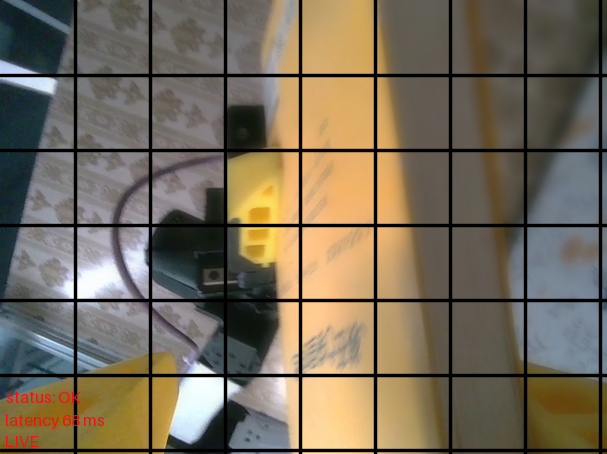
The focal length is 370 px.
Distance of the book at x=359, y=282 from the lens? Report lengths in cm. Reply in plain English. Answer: Roughly 7.5 centimetres.
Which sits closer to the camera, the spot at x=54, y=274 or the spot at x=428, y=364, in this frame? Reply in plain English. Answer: the spot at x=428, y=364
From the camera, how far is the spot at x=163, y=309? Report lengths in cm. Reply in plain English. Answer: 78.6 centimetres or so.
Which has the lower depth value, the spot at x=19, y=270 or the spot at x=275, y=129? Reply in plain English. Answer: The spot at x=275, y=129 is nearer the lens.
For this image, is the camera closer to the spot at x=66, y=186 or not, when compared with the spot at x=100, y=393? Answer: nope
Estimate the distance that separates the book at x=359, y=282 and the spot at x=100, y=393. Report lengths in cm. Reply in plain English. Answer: That's roughly 5.5 centimetres.
